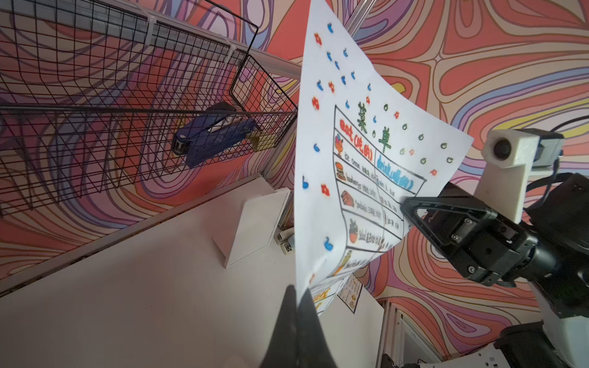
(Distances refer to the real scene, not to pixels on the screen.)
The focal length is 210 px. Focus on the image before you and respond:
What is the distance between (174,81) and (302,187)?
40.2 centimetres

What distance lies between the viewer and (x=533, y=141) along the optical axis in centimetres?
20.5

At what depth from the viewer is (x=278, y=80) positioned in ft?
1.99

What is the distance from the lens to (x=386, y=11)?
61.1cm

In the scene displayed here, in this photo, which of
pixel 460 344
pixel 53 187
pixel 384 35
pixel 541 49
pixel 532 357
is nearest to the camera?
pixel 53 187

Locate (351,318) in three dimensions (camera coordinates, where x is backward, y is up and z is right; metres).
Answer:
(-0.705, -0.419, 0.191)

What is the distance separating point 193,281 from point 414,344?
2.670 feet

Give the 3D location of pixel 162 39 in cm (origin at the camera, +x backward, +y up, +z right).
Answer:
(-26.8, 17.6, -17.2)

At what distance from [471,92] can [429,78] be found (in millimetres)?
111

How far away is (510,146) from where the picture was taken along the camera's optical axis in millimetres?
218

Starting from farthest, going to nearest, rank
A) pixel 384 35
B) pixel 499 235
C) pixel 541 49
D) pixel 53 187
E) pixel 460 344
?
pixel 460 344
pixel 384 35
pixel 541 49
pixel 53 187
pixel 499 235

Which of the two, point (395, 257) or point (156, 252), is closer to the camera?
point (156, 252)

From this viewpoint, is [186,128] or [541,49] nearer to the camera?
[186,128]

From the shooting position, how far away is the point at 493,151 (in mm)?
235

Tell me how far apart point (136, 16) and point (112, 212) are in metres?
0.41

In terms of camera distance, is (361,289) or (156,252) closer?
(156,252)

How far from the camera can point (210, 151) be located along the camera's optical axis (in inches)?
10.86

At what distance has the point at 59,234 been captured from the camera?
40.7 centimetres

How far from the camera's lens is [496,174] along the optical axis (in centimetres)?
24.2

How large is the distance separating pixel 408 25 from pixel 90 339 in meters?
0.99

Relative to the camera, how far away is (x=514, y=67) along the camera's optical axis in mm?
508

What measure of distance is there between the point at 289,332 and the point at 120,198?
0.56m

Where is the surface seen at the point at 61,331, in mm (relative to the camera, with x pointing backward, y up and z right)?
(-362, -236, -399)
